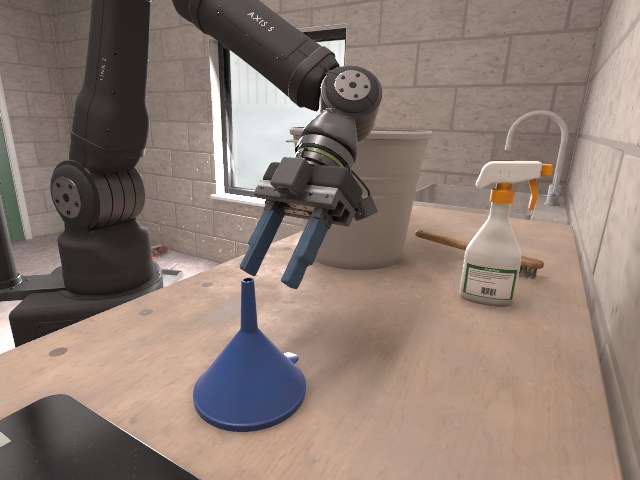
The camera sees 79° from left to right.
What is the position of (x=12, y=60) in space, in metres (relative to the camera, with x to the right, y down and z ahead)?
(-2.694, -1.573, 3.397)

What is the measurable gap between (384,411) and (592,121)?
1274 millimetres

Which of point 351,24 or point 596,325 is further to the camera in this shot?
point 351,24

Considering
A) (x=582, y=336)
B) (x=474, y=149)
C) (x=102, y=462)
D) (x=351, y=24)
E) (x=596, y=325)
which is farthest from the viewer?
(x=351, y=24)

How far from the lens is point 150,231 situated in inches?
142.33

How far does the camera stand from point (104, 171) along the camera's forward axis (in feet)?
2.105

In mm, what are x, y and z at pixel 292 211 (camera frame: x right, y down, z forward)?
(-32, -33, 447)

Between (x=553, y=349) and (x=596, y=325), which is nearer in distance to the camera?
(x=553, y=349)

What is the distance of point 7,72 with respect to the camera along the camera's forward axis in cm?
338.0

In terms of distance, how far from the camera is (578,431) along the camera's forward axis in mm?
363

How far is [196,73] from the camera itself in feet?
9.469

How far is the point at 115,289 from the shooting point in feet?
2.230

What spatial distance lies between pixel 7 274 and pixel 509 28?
2155 mm

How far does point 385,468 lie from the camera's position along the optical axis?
31.8 cm

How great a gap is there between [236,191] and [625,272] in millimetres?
2841

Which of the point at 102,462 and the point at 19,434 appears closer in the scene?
the point at 102,462

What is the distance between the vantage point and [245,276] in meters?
0.702

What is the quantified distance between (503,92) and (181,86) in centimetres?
229.5

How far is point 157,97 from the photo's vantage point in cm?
315.2

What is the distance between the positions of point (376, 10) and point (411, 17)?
0.688ft

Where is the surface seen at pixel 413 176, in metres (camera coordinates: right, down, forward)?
(0.174, -0.118, 0.719)

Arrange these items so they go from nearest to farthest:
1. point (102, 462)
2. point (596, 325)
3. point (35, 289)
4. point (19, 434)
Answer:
point (102, 462)
point (19, 434)
point (596, 325)
point (35, 289)

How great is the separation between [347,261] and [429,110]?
5.469 ft
